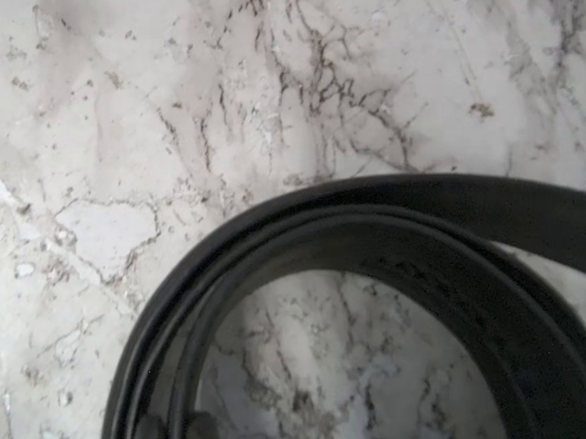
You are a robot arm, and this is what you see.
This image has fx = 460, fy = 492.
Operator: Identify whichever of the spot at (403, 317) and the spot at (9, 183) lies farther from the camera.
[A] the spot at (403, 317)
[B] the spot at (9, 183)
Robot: [A]
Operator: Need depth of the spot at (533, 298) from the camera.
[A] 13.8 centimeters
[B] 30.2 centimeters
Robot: [A]
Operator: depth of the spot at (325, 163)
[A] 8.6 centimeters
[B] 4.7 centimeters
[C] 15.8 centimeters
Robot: [C]
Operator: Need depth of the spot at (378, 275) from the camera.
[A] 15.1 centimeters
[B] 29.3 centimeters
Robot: [A]
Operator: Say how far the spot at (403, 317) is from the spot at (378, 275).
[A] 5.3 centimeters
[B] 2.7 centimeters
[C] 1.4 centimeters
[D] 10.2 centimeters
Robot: [C]
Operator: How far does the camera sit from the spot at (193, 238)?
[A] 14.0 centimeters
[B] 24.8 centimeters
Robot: [A]
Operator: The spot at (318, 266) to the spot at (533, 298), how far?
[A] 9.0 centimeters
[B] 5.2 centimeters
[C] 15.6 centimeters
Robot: [B]
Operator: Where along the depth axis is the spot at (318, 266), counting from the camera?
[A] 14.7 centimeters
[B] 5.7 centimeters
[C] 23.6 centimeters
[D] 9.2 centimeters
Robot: [A]
